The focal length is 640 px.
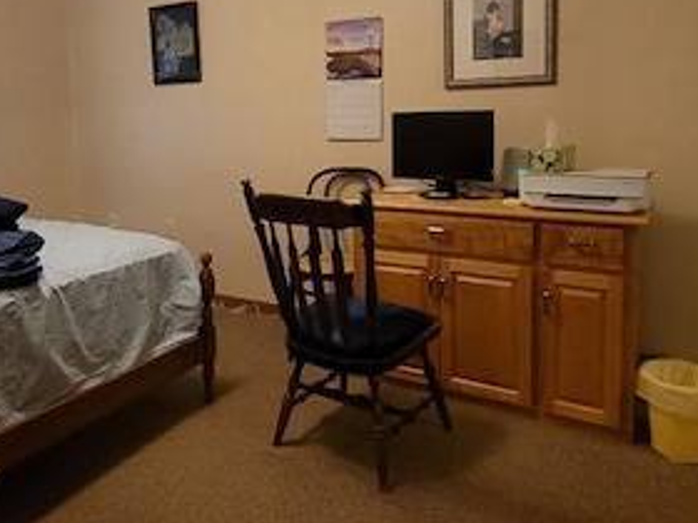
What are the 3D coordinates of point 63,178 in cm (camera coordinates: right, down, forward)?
(-203, -60, 422)

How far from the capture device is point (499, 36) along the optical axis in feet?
9.55

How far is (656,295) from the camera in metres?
2.95

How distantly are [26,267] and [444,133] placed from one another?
183cm

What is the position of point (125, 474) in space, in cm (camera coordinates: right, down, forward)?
(-78, 70, 221)

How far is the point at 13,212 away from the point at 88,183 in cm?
234

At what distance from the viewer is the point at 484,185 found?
2992 millimetres

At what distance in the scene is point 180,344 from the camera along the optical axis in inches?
99.2

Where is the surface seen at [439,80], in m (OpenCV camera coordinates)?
(0.42, -0.90, 3.09)

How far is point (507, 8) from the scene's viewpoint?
2.87 metres

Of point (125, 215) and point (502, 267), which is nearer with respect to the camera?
point (502, 267)

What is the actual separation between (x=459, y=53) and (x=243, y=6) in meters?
1.30

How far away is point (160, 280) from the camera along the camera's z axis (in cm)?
243

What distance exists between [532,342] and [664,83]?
1.20m

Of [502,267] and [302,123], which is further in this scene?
[302,123]

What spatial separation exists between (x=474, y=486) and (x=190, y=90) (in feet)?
8.85

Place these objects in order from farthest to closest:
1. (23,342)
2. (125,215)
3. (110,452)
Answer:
(125,215), (110,452), (23,342)

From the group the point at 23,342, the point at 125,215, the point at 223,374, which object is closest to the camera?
the point at 23,342

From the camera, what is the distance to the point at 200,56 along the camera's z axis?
365 centimetres

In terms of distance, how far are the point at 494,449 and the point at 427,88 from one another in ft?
5.43

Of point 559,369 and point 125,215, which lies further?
point 125,215

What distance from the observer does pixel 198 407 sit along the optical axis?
2.68 metres

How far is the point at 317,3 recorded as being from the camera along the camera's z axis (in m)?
3.25
